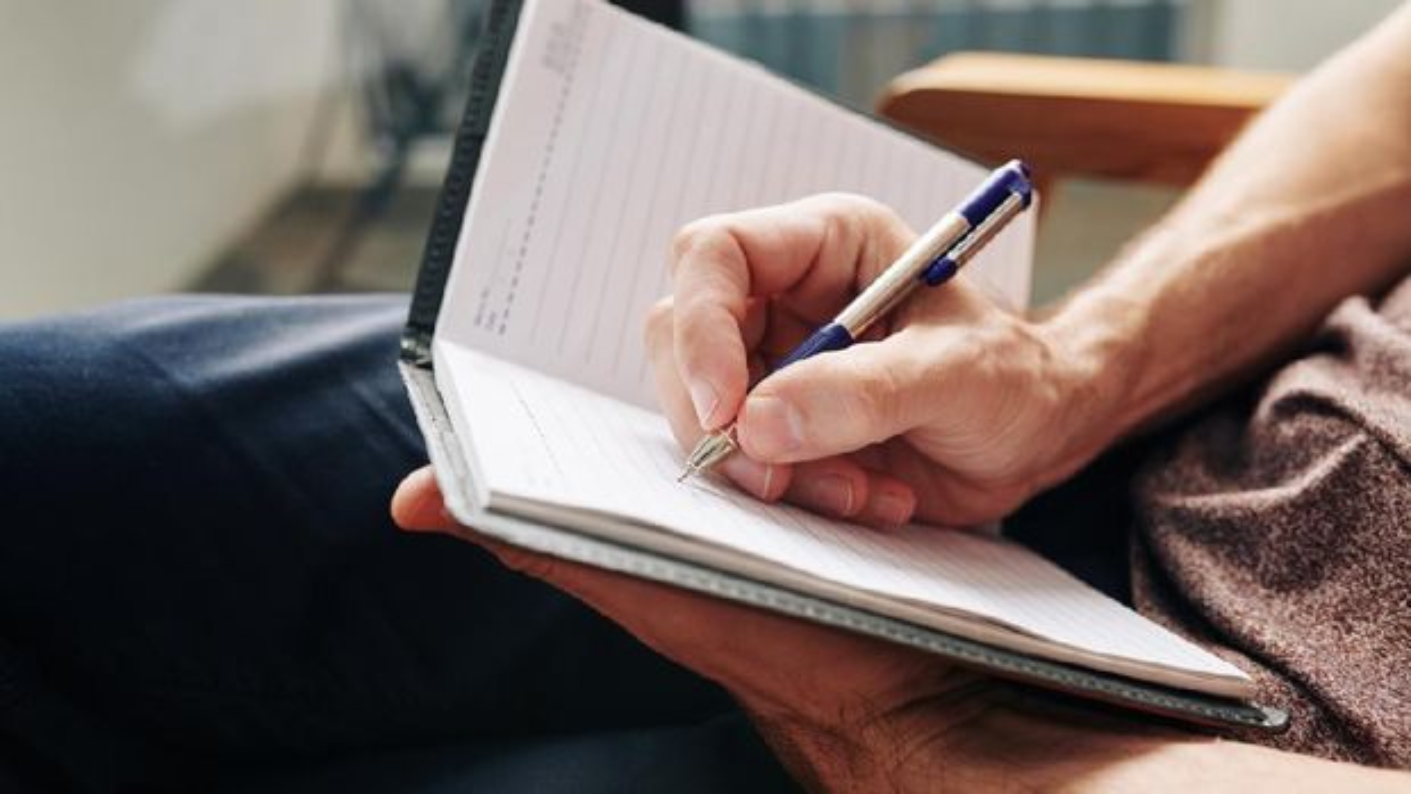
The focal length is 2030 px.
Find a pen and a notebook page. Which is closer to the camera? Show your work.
Pen: at (900, 283), depth ≈ 51.4 cm
Notebook page: at (647, 492), depth ≈ 44.6 cm
Depths: 44.6 < 51.4
Closer to the camera: notebook page
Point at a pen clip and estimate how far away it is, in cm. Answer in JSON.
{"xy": [975, 240], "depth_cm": 51.9}
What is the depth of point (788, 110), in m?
0.600
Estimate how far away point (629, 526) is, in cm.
42.0
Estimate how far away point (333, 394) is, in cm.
57.8
